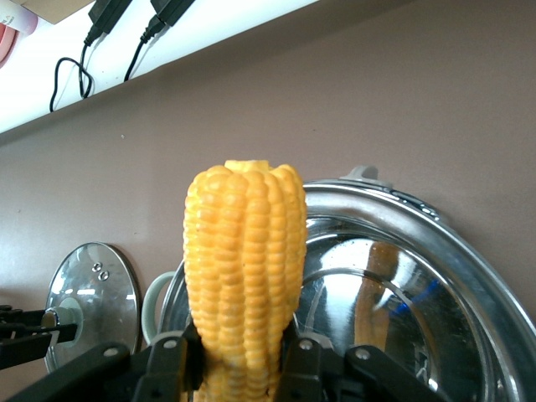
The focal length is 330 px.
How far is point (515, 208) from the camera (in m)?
0.261
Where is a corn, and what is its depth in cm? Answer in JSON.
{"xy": [246, 209], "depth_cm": 11.3}
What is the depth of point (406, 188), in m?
0.306
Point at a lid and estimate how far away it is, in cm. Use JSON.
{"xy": [395, 284], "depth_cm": 22.7}
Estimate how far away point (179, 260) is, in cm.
43.3
